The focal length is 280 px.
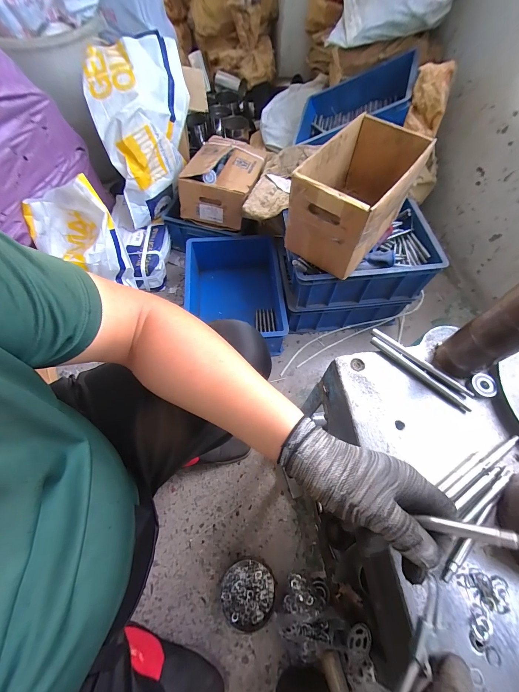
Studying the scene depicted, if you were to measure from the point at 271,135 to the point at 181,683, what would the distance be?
5.599ft

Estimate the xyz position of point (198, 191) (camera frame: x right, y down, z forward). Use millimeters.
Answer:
(-188, -482, 887)

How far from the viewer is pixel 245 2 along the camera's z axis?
1.154 m

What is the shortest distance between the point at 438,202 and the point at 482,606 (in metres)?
1.305

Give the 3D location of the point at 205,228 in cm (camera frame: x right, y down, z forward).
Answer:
(-18.9, -40.7, 99.1)

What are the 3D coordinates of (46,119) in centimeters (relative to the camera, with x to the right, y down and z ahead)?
(-56.1, -59.5, 74.9)

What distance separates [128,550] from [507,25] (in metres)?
1.543

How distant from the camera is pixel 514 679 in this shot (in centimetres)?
28.7

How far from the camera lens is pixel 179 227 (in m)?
1.011

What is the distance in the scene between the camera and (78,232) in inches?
33.70

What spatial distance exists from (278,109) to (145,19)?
0.553 meters

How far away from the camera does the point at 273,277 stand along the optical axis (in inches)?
37.28

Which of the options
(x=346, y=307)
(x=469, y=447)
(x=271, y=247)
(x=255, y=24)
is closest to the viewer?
(x=469, y=447)

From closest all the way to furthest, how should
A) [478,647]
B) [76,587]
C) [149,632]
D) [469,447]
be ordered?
[76,587] < [478,647] < [469,447] < [149,632]

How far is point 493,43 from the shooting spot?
34.40 inches

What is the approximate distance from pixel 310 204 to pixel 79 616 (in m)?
0.709

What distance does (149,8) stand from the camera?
1.001 m

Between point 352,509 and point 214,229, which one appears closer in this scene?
point 352,509

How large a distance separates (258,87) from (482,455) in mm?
1759

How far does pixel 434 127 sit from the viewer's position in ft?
2.991

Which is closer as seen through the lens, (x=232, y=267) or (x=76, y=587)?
(x=76, y=587)

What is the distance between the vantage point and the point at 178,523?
2.360ft

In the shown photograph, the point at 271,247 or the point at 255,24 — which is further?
the point at 255,24
